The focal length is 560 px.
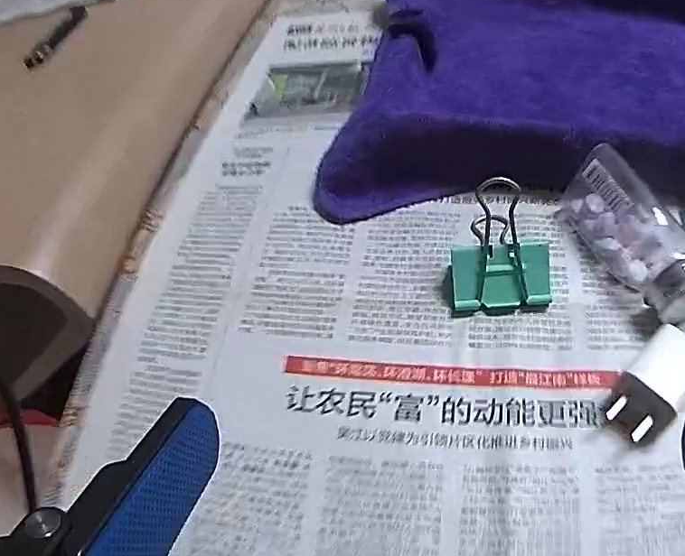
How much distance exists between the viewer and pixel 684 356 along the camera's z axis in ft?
0.557

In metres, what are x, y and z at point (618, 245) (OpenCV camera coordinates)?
(0.116, -0.013, 0.215)

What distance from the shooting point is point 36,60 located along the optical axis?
34.9 centimetres

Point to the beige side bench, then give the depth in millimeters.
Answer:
(100, 125), 289 millimeters

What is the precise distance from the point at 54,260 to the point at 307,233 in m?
0.126

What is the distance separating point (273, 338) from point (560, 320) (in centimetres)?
12.1

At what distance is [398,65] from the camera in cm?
28.6

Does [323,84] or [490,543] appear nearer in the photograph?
[490,543]

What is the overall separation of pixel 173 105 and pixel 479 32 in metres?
0.212

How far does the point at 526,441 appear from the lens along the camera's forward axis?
0.621ft

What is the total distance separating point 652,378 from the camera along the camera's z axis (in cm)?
16.8

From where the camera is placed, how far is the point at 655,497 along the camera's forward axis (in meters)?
0.165

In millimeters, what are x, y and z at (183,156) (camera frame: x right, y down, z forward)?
(-98, -72, 324)

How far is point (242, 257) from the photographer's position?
0.875 ft

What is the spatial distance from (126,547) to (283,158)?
25.4cm

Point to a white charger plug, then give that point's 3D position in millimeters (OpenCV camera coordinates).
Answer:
(656,382), at (106, 38, 167)

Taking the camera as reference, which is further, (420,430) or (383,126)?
(383,126)

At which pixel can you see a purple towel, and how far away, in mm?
(633, 88), 295 mm

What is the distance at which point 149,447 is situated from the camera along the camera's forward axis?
93mm

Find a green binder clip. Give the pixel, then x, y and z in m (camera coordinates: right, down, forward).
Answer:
[500, 275], at (0.065, -0.001, 0.222)
